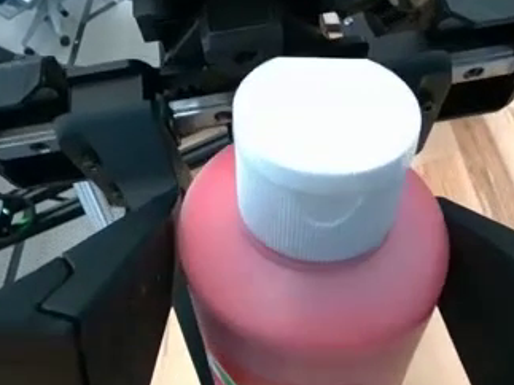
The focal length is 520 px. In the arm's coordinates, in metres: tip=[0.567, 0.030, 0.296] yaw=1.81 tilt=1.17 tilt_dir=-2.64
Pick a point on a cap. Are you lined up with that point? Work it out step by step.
Cap: pixel (325, 110)
Going straight down, the gripper lands at: (302, 215)
Offset right in the image ~ 0.021 m
Offset up in the image ~ -0.008 m, after correcting for the viewing angle (in raw pixels, the point is above the landing spot)
Image right, in the arm's axes = (cos(yaw), sin(yaw)) = (cos(1.81), sin(1.81)) = (-0.237, 0.972)
Image up, in the arm's axes = (-sin(yaw), cos(yaw)) = (-0.972, -0.237)
Move = offset right * image right + offset up * image up = 0.021 * (-0.237, 0.972) + (-0.008) * (-0.972, -0.237) = (0.003, 0.022) m
Target = tip + move = (0.567, 0.030) + (0.003, 0.022) = (0.570, 0.052) m
Distance to move = sqrt(0.003**2 + 0.022**2) = 0.022 m
Lined up (within 0.02 m)? 0.022 >= 0.02, so no
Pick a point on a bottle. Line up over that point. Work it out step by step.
Bottle: pixel (311, 236)
Going straight down, the gripper lands at: (302, 215)
Offset right in the image ~ 0.012 m
Offset up in the image ~ -0.019 m
Image right, in the arm's axes = (cos(yaw), sin(yaw)) = (cos(1.81), sin(1.81)) = (-0.237, 0.972)
Image up, in the arm's axes = (-sin(yaw), cos(yaw)) = (-0.972, -0.237)
Move = offset right * image right + offset up * image up = 0.012 * (-0.237, 0.972) + (-0.019) * (-0.972, -0.237) = (0.016, 0.016) m
Target = tip + move = (0.567, 0.030) + (0.016, 0.016) = (0.583, 0.046) m
Distance to move = sqrt(0.016**2 + 0.016**2) = 0.023 m
Lined up to begin with (within 0.02 m)? 0.023 >= 0.02, so no
